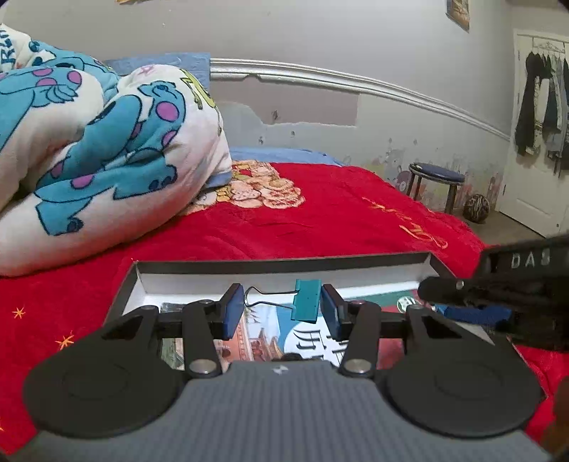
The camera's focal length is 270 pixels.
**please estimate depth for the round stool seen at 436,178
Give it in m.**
1.060 meters

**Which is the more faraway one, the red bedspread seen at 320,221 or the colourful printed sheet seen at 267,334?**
The red bedspread

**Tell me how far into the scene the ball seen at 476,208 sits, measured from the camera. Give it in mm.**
1737 millimeters

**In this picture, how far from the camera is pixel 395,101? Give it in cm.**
127.0 centimeters

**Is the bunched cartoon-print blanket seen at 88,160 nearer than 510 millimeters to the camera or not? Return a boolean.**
True

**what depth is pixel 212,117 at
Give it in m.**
0.430 meters

